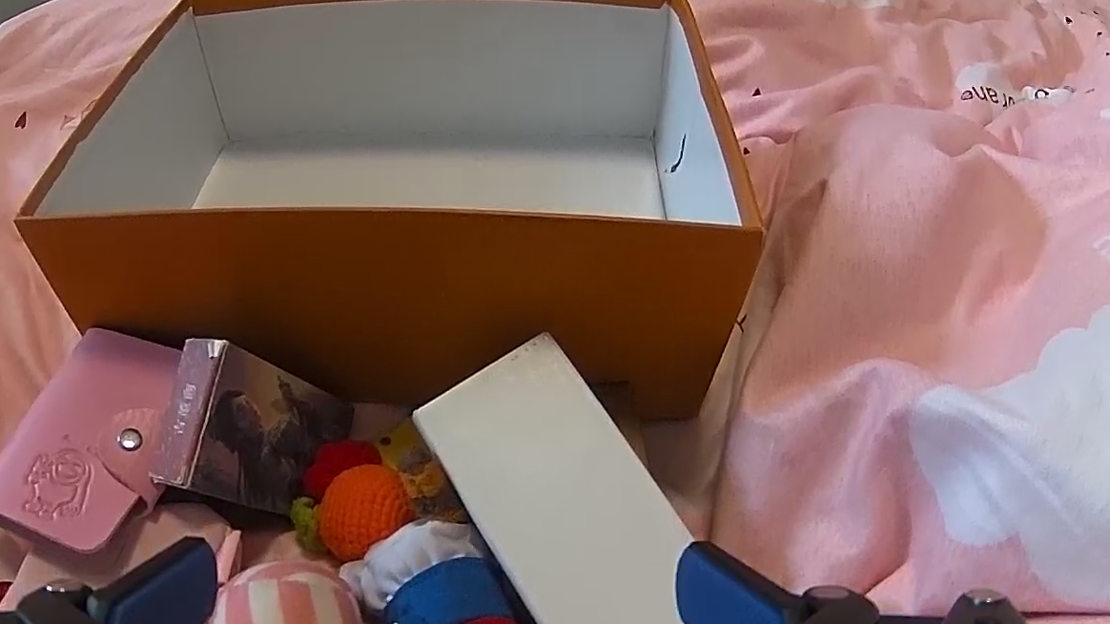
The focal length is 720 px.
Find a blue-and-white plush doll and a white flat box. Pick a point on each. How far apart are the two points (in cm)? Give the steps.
Blue-and-white plush doll: pixel (434, 602), depth ≈ 22.9 cm
White flat box: pixel (572, 521), depth ≈ 23.2 cm
Difference in the image plane ≈ 5.3 cm
Depth difference = 23.2 − 22.9 = 0.3 cm
Total distance = √(difference in the image plane² + depth difference²) = √(5.3² + 0.3²) = 5.3 cm
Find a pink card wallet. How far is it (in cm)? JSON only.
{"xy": [76, 473], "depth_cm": 25.1}
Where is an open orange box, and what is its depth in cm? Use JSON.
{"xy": [405, 297], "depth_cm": 26.4}
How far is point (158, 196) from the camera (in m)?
0.38
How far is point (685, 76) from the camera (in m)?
0.33
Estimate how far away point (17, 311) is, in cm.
35.7
